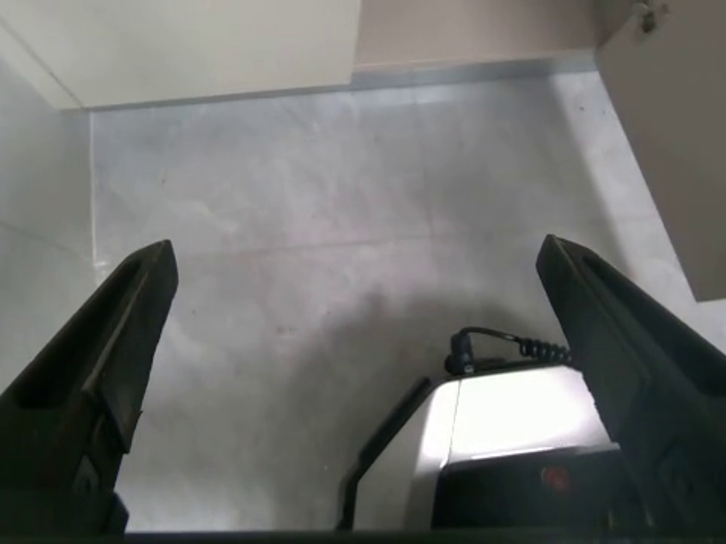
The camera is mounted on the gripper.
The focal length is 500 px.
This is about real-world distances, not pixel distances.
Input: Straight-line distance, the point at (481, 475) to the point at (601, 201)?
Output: Roughly 53.8 centimetres in a straight line.
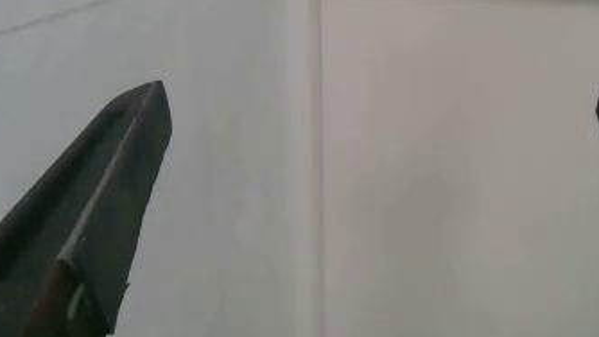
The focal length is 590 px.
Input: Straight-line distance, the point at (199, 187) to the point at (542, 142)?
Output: Roughly 35.7 centimetres in a straight line.
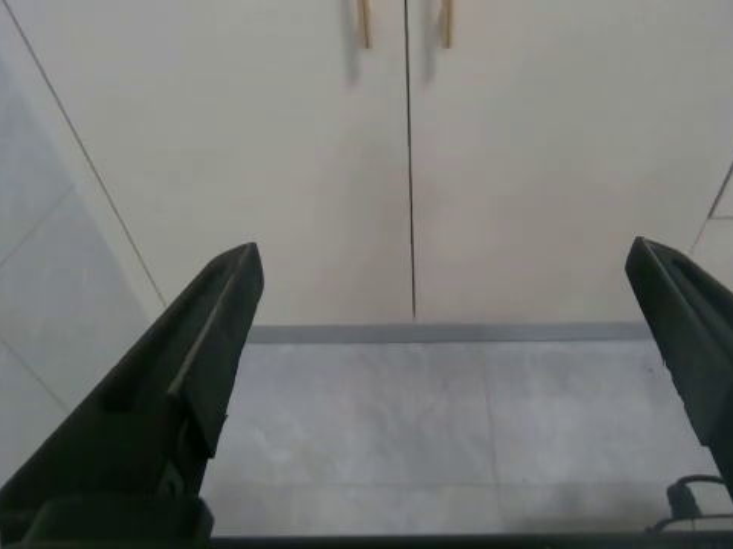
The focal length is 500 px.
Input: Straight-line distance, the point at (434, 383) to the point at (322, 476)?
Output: Roughly 23.3 centimetres in a straight line.
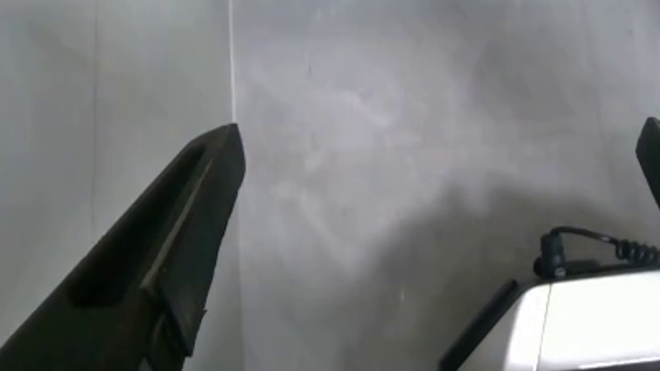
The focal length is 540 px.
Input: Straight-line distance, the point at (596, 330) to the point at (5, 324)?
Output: Roughly 48.2 centimetres in a straight line.
